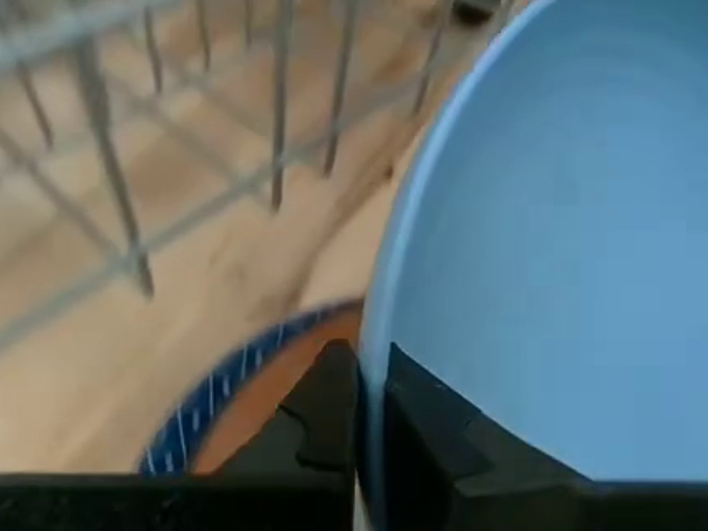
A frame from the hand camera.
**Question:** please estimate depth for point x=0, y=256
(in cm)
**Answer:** 25 centimetres

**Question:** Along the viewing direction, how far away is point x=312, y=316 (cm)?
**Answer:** 19 centimetres

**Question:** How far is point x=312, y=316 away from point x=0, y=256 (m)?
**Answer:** 0.17 metres

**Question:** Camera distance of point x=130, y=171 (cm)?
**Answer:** 29 centimetres

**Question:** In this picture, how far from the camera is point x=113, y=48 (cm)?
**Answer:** 36 centimetres

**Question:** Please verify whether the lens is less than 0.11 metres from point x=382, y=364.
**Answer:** yes

